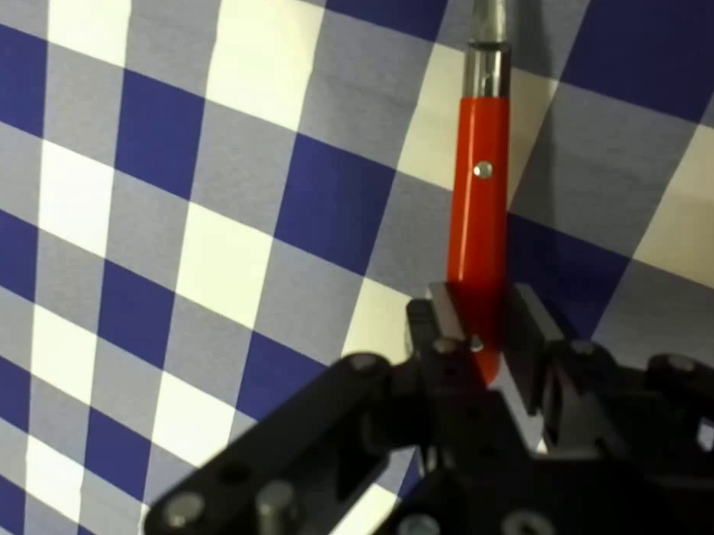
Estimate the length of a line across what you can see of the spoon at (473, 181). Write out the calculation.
True size ≈ 1.5 cm
Edges: (453, 181), (507, 183)
Size in the image = √((507 - 453)² + (183 - 181)²) = 54 px
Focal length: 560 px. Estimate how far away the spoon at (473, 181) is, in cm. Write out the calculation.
Depth = focal length × true size / size in the image = 560 × 1.5 / 54 = 15.6 cm
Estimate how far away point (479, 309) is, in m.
0.164
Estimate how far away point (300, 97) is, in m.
0.207
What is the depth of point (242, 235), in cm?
23.4
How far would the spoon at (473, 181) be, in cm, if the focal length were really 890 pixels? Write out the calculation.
Depth = focal length × true size / size in the image = 890 × 1.5 / 54 = 24.7 cm
